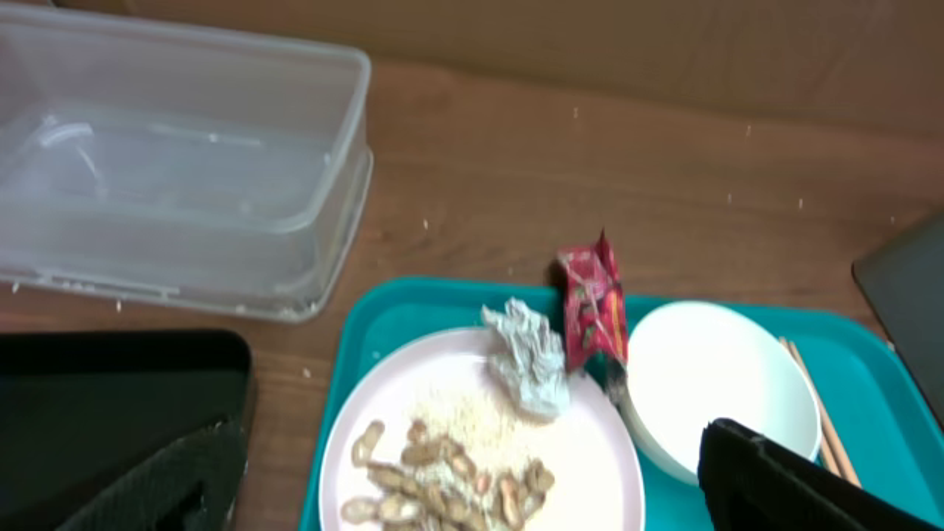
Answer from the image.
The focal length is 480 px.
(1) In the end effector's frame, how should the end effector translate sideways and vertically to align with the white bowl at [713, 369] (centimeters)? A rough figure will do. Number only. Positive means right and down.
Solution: 16, 13
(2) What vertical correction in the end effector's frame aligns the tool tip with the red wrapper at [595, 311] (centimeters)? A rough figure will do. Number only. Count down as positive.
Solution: 8
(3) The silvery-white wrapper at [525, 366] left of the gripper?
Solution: nope
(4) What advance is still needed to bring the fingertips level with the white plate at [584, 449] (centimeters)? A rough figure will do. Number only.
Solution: 15
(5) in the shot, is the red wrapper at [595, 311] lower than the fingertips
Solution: nope
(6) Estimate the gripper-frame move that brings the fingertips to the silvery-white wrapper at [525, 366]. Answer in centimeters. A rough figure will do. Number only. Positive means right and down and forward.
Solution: 3, 11, 17
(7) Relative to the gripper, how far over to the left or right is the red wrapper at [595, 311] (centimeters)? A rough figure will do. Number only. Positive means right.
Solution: 8
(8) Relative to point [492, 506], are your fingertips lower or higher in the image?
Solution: higher
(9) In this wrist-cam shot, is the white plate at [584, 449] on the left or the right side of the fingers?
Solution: right
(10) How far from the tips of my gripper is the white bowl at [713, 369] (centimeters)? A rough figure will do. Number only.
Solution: 27
